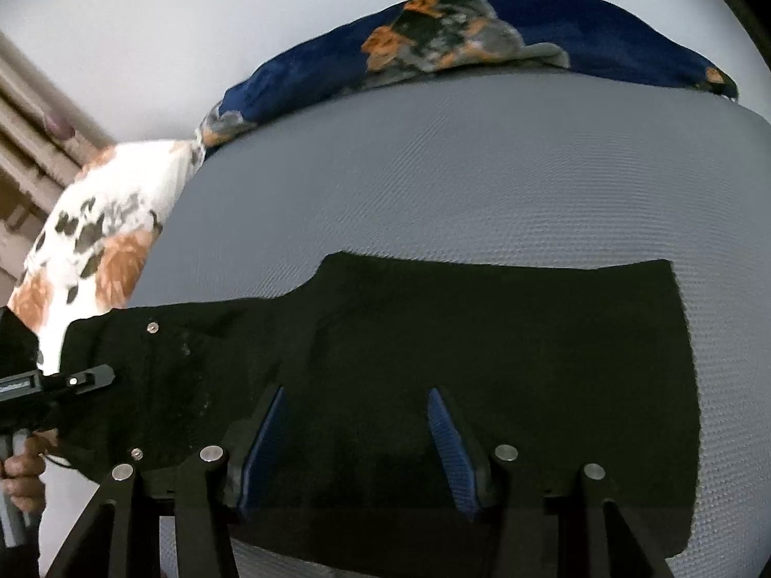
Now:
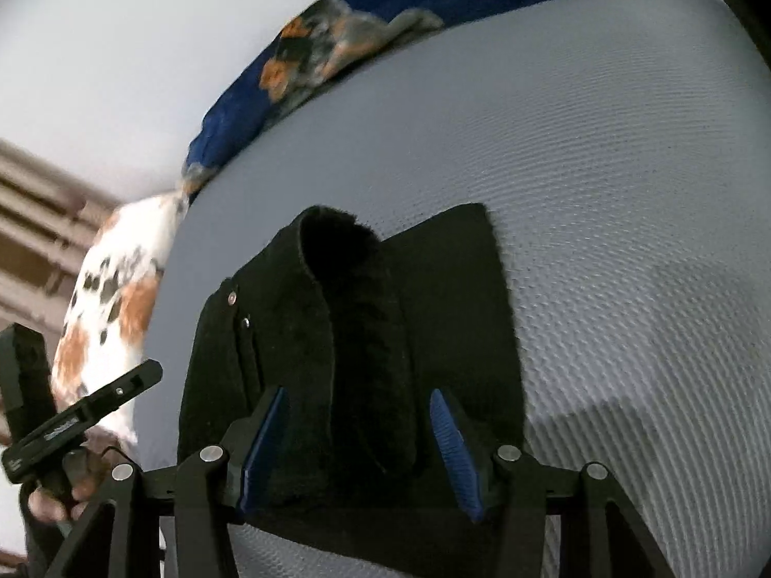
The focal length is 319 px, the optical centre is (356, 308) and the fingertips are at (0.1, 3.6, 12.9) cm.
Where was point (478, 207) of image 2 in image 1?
[665, 264]
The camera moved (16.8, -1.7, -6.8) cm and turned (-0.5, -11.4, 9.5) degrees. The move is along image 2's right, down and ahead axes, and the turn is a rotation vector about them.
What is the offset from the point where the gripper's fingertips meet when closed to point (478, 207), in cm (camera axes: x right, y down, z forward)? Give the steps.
Match in image 1: (665, 264)
Lens distortion: too large to triangulate
Depth: about 17.2 cm
Right of the camera: about 7.2 cm
Down from the camera: about -6.0 cm
Offset = (right, down, depth) - fingertips = (7.2, -6.0, 17.2) - (0.1, 3.6, 12.9) = (7.1, -9.6, 4.3) cm
Between the fingers? no
